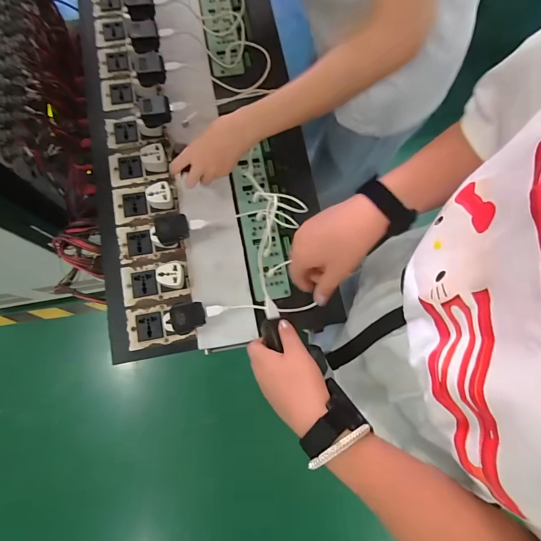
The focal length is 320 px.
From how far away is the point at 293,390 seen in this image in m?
0.328

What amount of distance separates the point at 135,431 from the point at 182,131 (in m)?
1.142

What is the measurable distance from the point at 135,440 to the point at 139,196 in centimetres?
104.8

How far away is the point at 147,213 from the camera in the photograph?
1.747 feet

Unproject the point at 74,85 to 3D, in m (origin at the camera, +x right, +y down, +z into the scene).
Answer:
(-0.398, -0.376, 0.630)

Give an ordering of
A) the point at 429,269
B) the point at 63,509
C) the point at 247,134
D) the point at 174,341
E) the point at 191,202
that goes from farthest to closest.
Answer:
1. the point at 63,509
2. the point at 191,202
3. the point at 174,341
4. the point at 247,134
5. the point at 429,269

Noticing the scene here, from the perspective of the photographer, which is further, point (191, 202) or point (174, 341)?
point (191, 202)

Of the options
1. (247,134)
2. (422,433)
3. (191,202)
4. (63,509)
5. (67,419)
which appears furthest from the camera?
(67,419)

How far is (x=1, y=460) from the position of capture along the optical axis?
108.1 centimetres

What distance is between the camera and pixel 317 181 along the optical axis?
799mm

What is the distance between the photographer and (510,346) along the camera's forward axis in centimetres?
19.7

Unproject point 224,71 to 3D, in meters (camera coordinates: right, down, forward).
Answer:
(-0.089, -0.377, 0.608)

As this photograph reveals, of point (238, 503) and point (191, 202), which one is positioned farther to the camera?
point (238, 503)

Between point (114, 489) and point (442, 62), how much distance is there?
1.424 meters

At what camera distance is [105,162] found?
1.833 ft

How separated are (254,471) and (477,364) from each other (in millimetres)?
1163

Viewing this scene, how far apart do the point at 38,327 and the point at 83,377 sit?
29.0cm

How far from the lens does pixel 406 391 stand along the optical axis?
36.8cm

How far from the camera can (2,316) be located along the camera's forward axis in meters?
1.170

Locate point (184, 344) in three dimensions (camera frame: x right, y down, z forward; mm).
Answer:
(-136, 115, 495)

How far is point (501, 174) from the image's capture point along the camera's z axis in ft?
0.767

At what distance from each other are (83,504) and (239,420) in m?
0.579

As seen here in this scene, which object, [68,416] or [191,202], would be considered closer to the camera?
[191,202]
